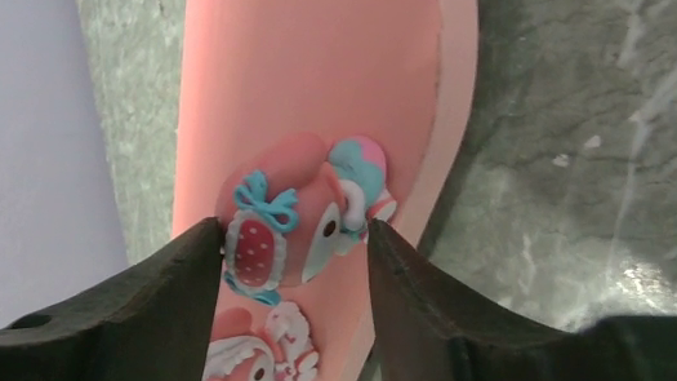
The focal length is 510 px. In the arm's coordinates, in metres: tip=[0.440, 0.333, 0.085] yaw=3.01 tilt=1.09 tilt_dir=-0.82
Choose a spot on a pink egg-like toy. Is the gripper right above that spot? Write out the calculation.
Pink egg-like toy: at (299, 217)
Where the gripper would land: (293, 231)
Offset right in the picture ≈ 0.011 m
Offset up in the picture ≈ 0.010 m
Picture right, in the arm's axes = (cos(yaw), sin(yaw)) = (cos(3.01), sin(3.01)) = (-0.991, 0.131)
Picture up, in the arm's axes = (-sin(yaw), cos(yaw)) = (-0.131, -0.991)
Move = offset right × picture right + offset up × picture up = 0.011 × (-0.991, 0.131) + 0.010 × (-0.131, -0.991) = (-0.012, -0.008) m
Goal = tip + move = (0.440, 0.333) + (-0.012, -0.008) = (0.428, 0.325) m
Distance to move = √((-0.012)² + (-0.008)²) = 0.014 m
Lined up (within 0.02 m)? 0.014 < 0.02, so yes
